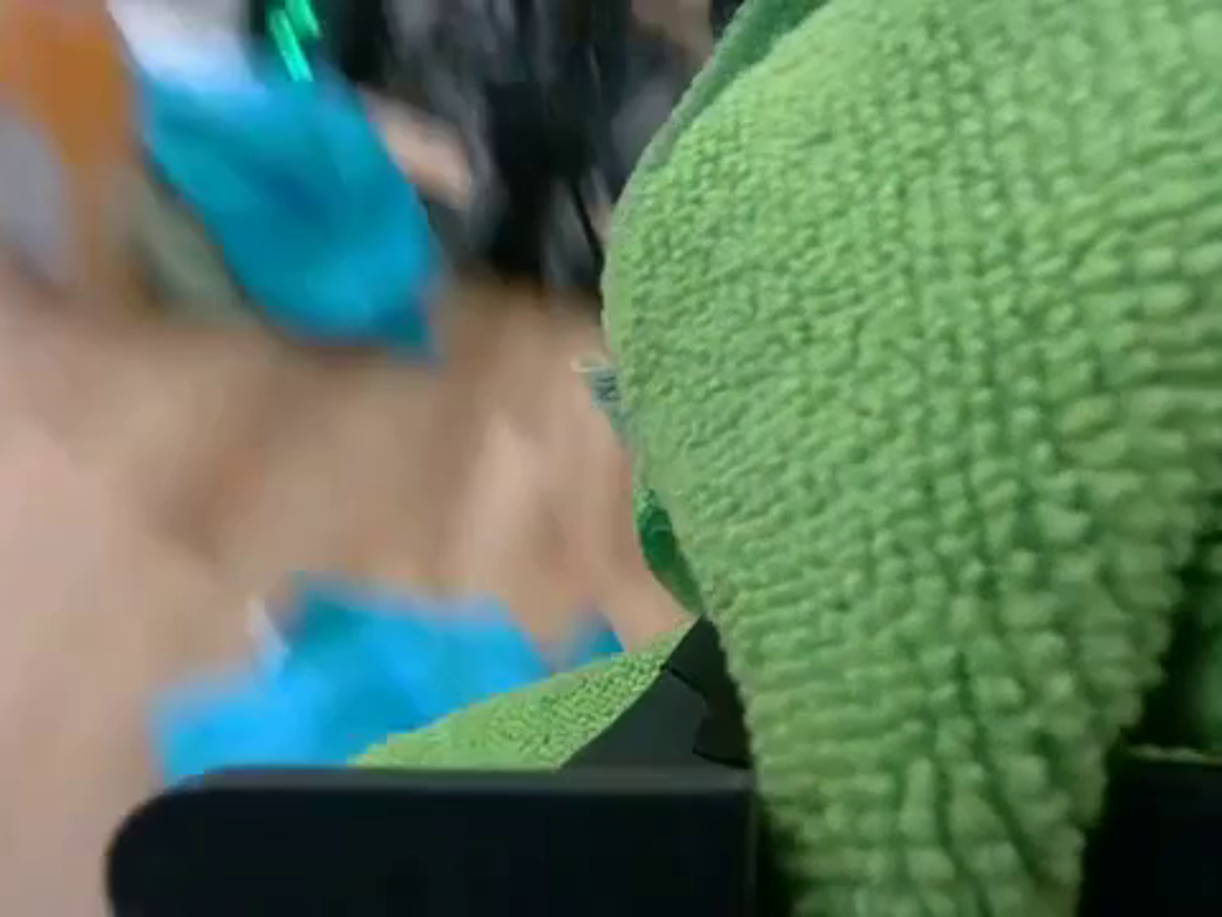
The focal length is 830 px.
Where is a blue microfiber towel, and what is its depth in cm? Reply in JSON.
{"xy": [383, 661], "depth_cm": 41.1}
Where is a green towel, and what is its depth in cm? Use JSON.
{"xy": [1078, 411], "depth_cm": 5.7}
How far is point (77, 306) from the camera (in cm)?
53.0
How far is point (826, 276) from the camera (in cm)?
6.8
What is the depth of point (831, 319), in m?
0.066
